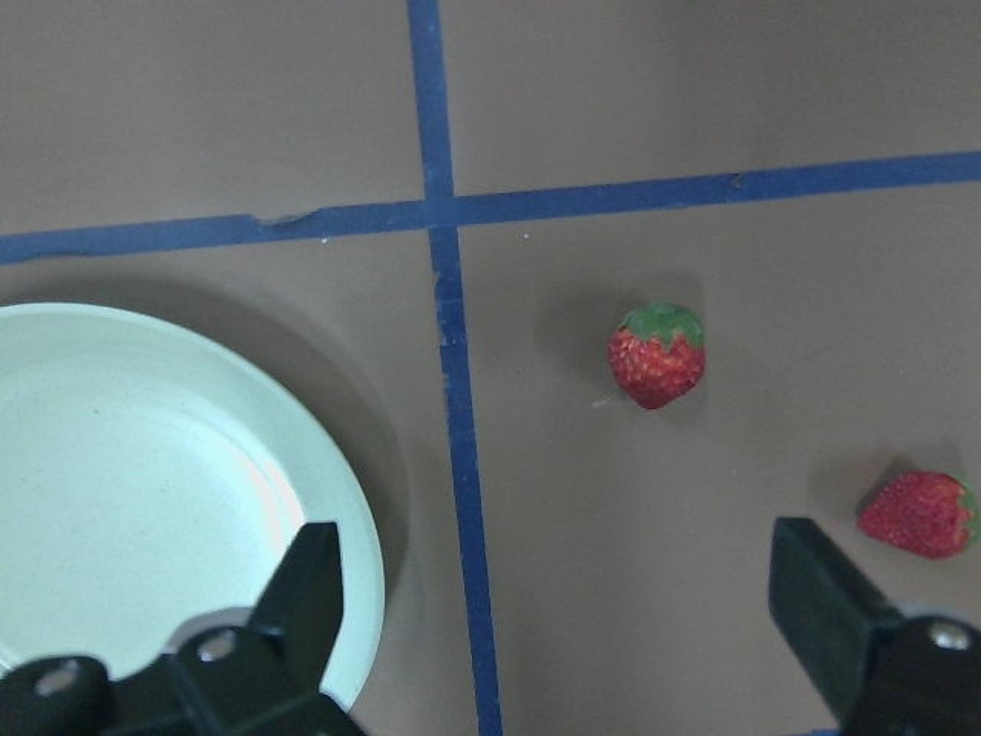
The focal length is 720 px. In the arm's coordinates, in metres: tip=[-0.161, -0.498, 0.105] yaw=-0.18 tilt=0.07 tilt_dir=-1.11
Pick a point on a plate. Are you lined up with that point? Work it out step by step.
Plate: pixel (137, 491)
Where the gripper would land: (528, 399)
Offset right in the image ≈ -0.140 m
Offset up in the image ≈ -0.029 m
Image right, in the arm's axes = (cos(yaw), sin(yaw)) = (cos(-0.18), sin(-0.18)) = (0.984, -0.179)
Image up, in the arm's axes = (-sin(yaw), cos(yaw)) = (0.179, 0.984)
Move = offset right × image right + offset up × image up = -0.140 × (0.984, -0.179) + (-0.029) × (0.179, 0.984) = (-0.143, -0.003) m
Goal = tip + move = (-0.161, -0.498) + (-0.143, -0.003) = (-0.304, -0.501) m
Distance to move = √((-0.143)² + (-0.003)²) = 0.143 m
Lined up (within 0.02 m)? 0.143 ≥ 0.02, so no
